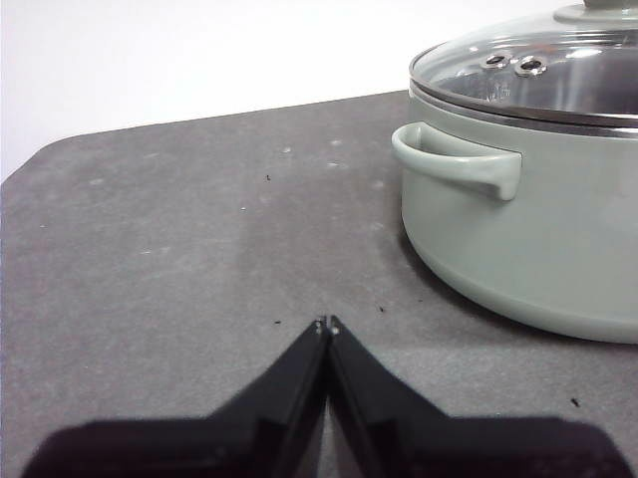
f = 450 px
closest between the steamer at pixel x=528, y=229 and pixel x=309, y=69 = the steamer at pixel x=528, y=229
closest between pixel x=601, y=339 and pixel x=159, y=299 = pixel x=601, y=339
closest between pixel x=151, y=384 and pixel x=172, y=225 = pixel x=151, y=384
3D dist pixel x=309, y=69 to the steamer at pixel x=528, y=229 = 0.592 m
